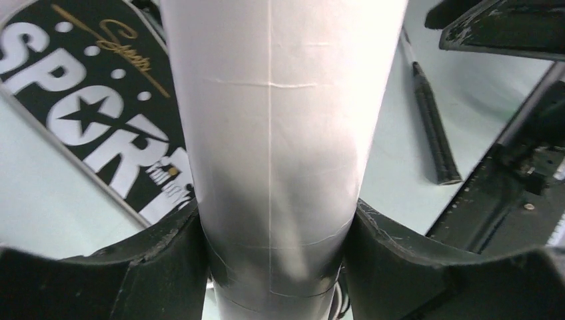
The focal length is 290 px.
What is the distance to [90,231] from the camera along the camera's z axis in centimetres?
37.3

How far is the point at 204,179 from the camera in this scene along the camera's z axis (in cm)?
8.5

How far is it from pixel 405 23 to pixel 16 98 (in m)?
0.644

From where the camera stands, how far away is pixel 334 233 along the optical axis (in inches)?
3.80

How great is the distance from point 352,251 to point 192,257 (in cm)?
6.3

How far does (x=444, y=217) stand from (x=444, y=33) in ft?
0.953

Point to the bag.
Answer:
(100,120)

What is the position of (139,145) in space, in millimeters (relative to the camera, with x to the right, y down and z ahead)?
(-207, -22, 407)

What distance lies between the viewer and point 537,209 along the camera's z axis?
394 millimetres

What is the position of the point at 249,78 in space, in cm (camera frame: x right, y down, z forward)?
(-0.8, -1.8, 6.4)

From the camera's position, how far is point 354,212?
0.107m

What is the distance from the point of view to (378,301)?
0.088 m

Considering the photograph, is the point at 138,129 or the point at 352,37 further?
the point at 138,129

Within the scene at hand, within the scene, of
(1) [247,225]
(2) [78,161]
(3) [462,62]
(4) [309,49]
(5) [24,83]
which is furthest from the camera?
(3) [462,62]

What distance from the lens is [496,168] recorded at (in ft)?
1.367

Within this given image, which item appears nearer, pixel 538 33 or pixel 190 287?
pixel 190 287

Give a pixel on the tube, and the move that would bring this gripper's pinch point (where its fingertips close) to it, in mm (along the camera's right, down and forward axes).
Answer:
(280, 133), offset (1, -24, -79)

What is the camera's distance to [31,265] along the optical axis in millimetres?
40

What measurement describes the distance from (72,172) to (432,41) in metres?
0.612
